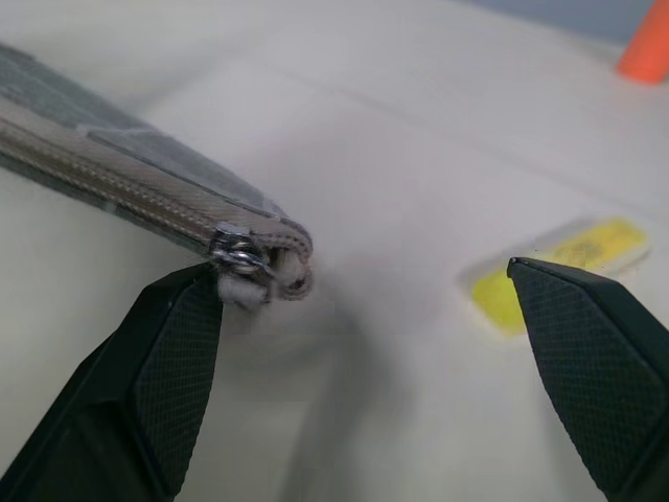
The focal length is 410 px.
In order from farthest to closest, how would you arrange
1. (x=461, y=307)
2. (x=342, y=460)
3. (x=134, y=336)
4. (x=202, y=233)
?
(x=461, y=307) → (x=342, y=460) → (x=202, y=233) → (x=134, y=336)

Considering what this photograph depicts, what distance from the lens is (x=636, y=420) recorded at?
0.06 meters

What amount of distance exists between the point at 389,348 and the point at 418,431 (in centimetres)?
3.2

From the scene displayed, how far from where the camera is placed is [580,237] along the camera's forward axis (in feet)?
0.70

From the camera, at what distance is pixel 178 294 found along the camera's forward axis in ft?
0.24

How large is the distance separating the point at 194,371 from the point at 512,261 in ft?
0.25

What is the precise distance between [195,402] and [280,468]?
5.6cm

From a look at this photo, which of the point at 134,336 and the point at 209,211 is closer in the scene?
the point at 134,336

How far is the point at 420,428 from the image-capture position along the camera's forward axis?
0.13 m

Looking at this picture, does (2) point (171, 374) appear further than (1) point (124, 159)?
No

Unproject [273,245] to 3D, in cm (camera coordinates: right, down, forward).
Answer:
(-1.2, -0.1, 9.2)

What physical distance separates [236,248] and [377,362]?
0.273 feet

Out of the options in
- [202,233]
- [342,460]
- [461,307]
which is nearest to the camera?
[202,233]

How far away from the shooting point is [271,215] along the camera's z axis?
9.5 centimetres

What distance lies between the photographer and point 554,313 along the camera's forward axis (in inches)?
3.27

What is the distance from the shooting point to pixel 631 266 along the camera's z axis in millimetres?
211

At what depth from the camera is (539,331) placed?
8.9 centimetres

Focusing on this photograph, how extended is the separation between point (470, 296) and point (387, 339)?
0.164 ft

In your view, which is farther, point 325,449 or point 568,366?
point 325,449

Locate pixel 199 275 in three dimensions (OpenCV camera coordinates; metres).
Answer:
(-0.026, 0.005, 0.081)

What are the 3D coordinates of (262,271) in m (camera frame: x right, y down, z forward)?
(-0.014, 0.004, 0.090)

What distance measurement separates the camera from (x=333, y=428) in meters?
0.13
